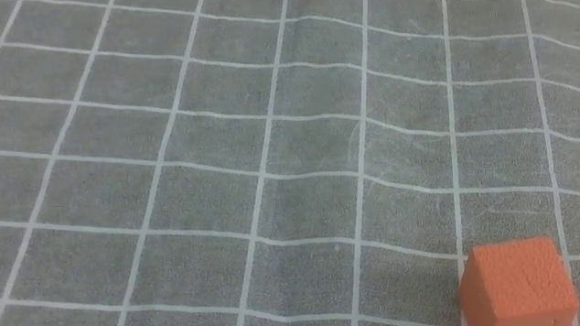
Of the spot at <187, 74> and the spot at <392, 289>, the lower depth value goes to the spot at <392, 289>.
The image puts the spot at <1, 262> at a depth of 14 inches.
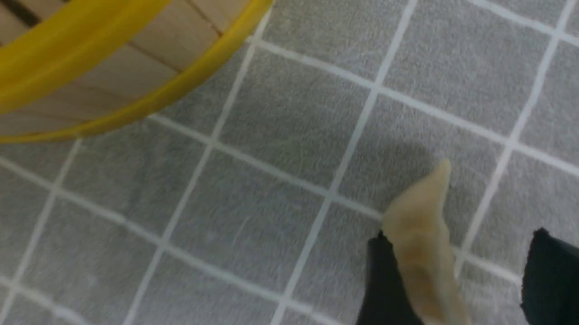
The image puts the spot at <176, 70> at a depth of 5 inches.
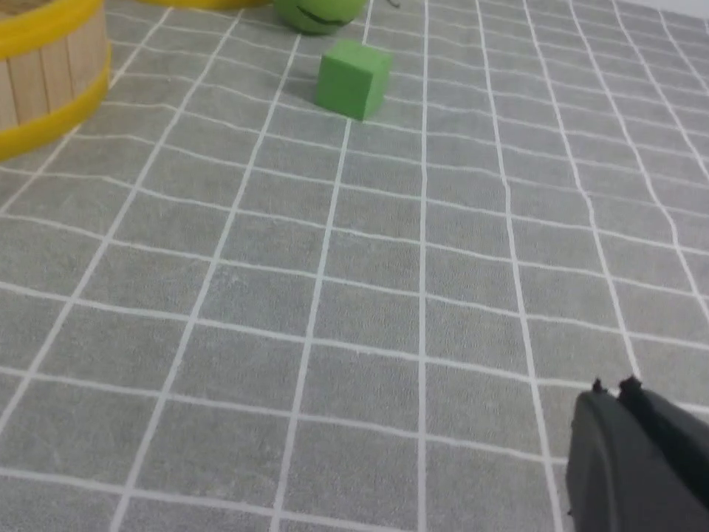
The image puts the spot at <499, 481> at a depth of 9 inches.
